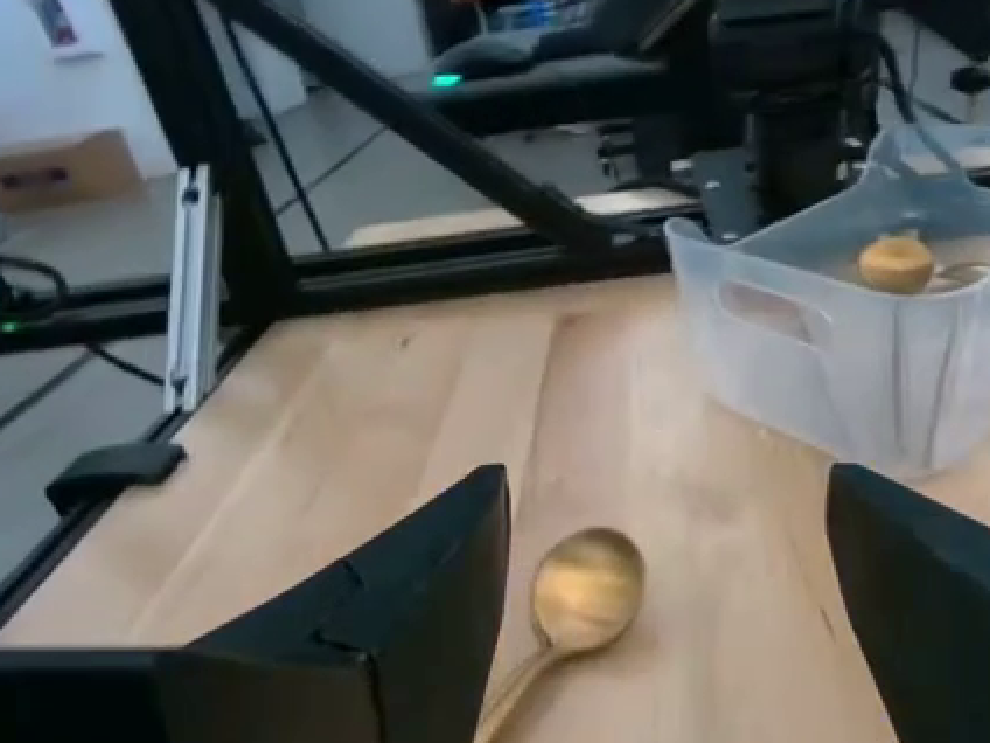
Determine the axial distance between the fingertips and the gold spoon at (x=566, y=603). Give it in centimeters. approximately 9.9 centimetres
Quick one: is the gold spoon at (x=566, y=603) leftward of the tool tip? (yes/no) yes
